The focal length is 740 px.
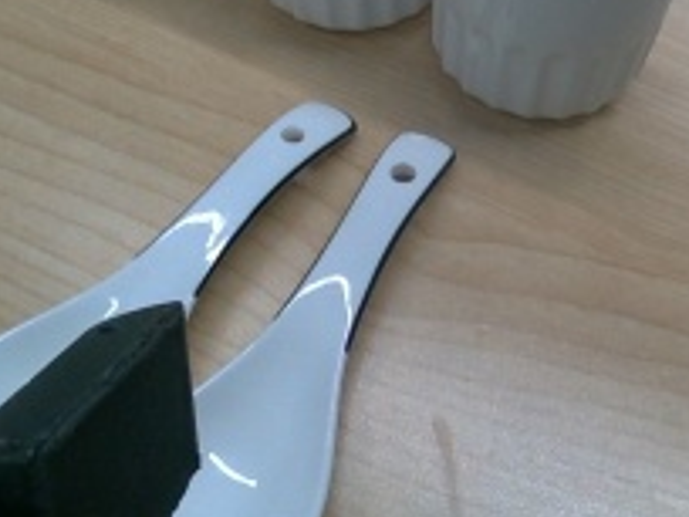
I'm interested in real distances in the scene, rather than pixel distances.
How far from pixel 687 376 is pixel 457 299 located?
57mm

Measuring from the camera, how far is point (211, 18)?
0.233 meters

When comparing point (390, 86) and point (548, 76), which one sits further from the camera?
point (390, 86)

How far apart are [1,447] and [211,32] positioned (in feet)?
0.607

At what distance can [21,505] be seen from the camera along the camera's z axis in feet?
0.212

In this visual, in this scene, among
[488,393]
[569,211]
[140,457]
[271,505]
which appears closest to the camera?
[140,457]

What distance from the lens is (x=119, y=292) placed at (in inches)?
6.83

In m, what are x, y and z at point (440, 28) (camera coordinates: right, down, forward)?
(0.027, -0.062, 0.201)

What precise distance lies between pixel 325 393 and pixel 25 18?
16.0cm

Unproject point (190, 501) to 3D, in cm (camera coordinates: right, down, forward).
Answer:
(-2.9, 4.7, 14.3)

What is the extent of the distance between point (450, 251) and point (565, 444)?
0.056 m

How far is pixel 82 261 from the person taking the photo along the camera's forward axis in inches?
7.53

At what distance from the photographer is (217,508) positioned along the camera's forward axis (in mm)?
142

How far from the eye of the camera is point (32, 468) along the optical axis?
0.210ft

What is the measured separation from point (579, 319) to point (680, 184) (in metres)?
0.052

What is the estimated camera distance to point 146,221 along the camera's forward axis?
19.6 centimetres

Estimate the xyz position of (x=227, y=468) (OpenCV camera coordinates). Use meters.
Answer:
(-0.023, 0.042, 0.148)

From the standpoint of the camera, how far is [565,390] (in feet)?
0.541

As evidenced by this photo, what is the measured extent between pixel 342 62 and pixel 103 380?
6.40 inches

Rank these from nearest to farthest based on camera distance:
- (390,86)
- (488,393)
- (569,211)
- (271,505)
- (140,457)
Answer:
(140,457) < (271,505) < (488,393) < (569,211) < (390,86)

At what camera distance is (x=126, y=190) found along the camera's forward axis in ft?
0.662

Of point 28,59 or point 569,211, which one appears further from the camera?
point 28,59

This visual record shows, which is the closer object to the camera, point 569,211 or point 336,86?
point 569,211
